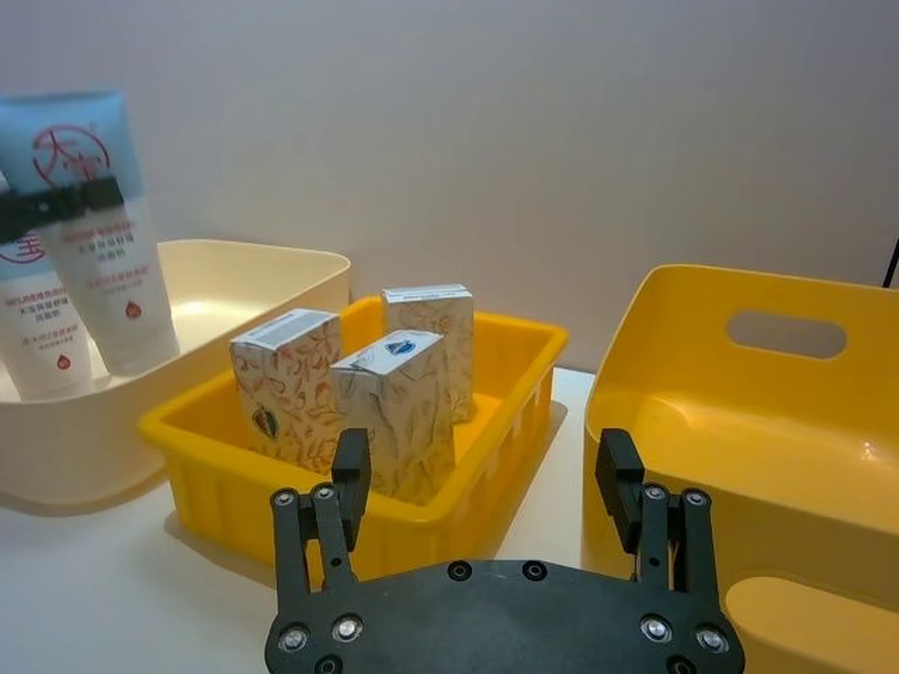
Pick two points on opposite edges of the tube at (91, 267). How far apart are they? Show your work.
True size ≈ 18.6 cm
Endpoints: (53, 94), (115, 374)
Size in the image = √((115 − 53)² + (374 − 94)²) = 287 px
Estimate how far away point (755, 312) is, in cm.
44.1
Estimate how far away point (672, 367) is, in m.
0.45
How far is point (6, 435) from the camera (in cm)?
29.7
